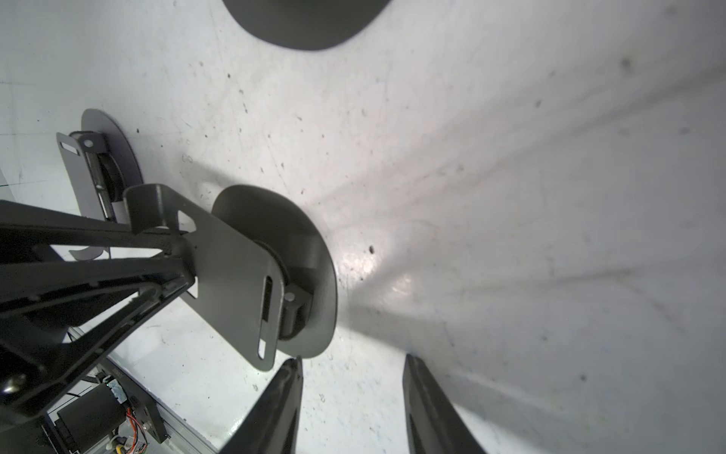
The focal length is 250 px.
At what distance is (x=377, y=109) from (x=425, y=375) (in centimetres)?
7.8

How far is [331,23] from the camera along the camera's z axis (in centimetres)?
7.1

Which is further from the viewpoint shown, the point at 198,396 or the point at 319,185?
the point at 198,396

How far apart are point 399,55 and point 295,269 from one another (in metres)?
0.08

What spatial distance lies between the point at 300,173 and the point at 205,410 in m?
0.25

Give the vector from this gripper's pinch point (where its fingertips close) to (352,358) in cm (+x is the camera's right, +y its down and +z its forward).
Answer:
(-0.1, 0.3, 1.5)

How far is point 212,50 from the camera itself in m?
0.10

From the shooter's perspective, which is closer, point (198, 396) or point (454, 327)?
point (454, 327)

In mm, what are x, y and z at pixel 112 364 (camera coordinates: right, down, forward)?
(-350, 188, 370)

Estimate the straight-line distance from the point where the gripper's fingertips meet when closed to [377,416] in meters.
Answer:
0.04

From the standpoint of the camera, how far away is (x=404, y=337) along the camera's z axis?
92mm

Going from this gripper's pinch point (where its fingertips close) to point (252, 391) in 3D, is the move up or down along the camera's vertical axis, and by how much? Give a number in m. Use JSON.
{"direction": "down", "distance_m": 0.053}

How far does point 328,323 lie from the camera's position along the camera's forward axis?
0.11 metres

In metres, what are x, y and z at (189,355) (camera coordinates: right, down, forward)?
(-0.137, 0.101, 0.212)

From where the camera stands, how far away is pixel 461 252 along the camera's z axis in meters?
0.07

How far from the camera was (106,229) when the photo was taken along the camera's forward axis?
119mm

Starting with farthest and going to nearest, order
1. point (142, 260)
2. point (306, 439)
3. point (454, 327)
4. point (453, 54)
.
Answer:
point (306, 439), point (142, 260), point (454, 327), point (453, 54)

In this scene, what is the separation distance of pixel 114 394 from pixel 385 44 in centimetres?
50.7

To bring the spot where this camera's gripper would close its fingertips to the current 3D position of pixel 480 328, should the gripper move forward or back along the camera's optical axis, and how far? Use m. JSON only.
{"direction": "back", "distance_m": 0.018}

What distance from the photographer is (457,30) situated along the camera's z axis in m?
0.06

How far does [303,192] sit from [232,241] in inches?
1.32

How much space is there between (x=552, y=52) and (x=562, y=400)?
8.3cm

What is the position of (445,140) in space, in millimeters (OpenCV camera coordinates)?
(24, -21, 66)

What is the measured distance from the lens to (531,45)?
53mm

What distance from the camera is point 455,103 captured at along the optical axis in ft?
0.21

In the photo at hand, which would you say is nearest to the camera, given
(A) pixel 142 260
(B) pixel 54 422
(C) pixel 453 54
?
(C) pixel 453 54

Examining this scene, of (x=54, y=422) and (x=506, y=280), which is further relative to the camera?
(x=54, y=422)
